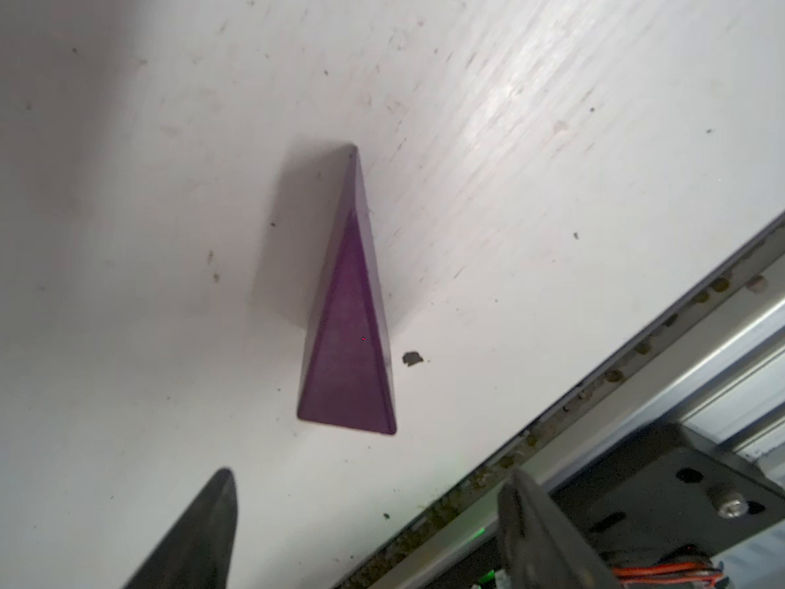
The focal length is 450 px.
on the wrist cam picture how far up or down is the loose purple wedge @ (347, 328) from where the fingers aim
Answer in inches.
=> 1.1 in up
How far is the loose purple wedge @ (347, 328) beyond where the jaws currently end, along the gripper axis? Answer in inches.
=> Approx. 0.6 in
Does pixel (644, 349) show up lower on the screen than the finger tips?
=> No
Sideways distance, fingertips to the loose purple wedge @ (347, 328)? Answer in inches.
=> 0.2 in left
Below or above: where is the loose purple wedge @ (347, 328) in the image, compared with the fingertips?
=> Above
